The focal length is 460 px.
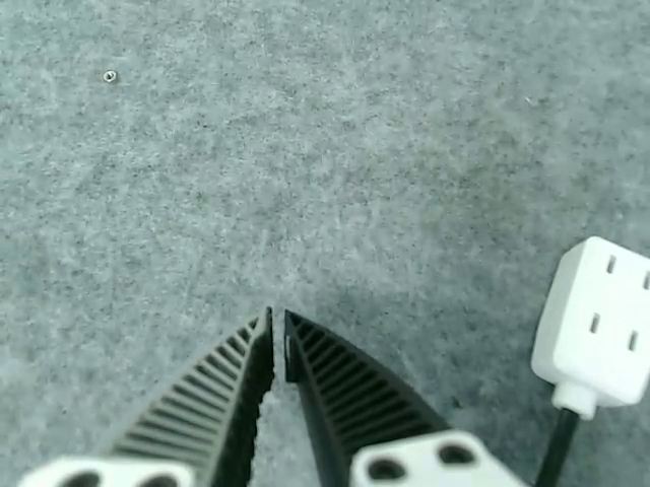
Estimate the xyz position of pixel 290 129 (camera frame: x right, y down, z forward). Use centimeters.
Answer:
(-1.3, -4.7, 18.6)

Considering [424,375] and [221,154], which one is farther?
[221,154]

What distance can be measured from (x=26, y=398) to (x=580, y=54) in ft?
0.833

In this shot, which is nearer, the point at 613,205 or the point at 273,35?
the point at 613,205

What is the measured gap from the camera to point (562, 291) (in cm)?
15.4

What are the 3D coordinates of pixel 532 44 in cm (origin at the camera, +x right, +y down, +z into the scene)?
(9.1, -8.7, 20.0)

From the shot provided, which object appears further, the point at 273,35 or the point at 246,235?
the point at 273,35

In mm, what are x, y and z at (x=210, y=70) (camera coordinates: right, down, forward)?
(-48, -74, 195)

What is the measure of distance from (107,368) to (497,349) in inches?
5.31

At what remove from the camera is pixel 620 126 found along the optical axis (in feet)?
0.616

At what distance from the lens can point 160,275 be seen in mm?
168

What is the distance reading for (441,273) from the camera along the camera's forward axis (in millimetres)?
168

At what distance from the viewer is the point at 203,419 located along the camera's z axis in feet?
0.282

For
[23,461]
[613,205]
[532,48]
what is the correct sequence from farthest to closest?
[532,48] > [613,205] > [23,461]

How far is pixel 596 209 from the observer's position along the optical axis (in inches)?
6.94

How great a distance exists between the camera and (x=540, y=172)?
0.181m

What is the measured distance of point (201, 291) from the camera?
0.166m

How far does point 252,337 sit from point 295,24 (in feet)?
0.493

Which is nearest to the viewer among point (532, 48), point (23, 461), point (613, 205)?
point (23, 461)

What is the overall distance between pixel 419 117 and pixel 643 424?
0.136 meters

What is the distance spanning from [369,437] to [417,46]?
0.563 feet

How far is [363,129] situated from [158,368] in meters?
0.119

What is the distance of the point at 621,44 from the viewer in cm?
20.0
